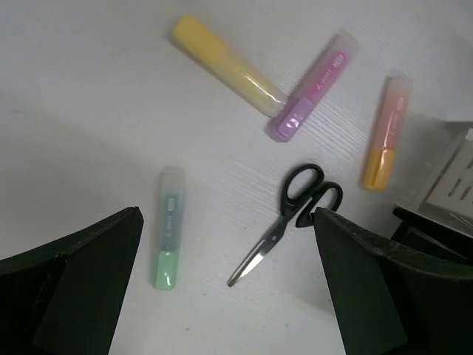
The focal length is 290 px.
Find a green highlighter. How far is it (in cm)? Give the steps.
Position in the image: (173, 177)
Opposite edges: (166, 289), (173, 166)
Size in the image = √((173 − 166)² + (289 − 166)²) = 123 px
Physical size ≈ 12.1 cm
Distance = focal length × physical size / size in the image = 290 × 12.1 / 123 = 28.5 cm
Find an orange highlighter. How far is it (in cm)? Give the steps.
Position in the image: (380, 162)
Opposite edges: (373, 189), (402, 77)
Size in the image = √((402 − 373)² + (189 − 77)²) = 116 px
Physical size ≈ 11.6 cm
Distance = focal length × physical size / size in the image = 290 × 11.6 / 116 = 29.0 cm
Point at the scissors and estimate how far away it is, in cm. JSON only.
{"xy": [315, 188], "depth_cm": 29.7}
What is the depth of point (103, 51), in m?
0.248
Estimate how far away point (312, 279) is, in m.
0.325
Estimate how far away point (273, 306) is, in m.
0.325
